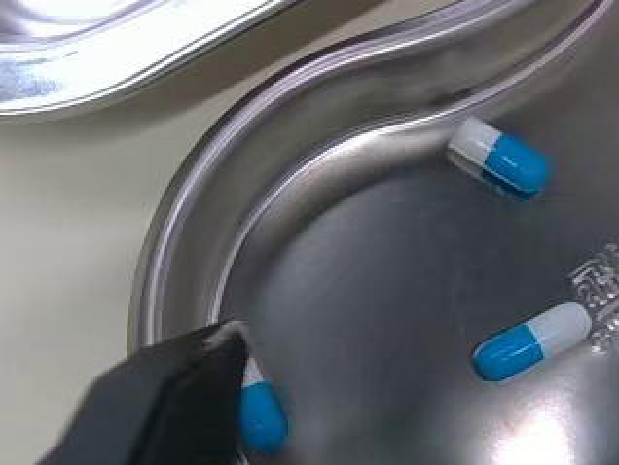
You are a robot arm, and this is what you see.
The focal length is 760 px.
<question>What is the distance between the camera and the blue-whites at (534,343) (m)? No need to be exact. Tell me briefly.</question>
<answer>Measured from the camera, the blue-whites at (534,343) is 0.13 metres away.</answer>
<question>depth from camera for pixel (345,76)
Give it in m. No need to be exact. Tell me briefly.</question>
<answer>Relative to the camera, pixel (345,76) sits at a depth of 0.13 metres.</answer>
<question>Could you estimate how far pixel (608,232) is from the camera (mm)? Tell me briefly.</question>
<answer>The z-distance from the camera to pixel (608,232) is 132 millimetres.</answer>
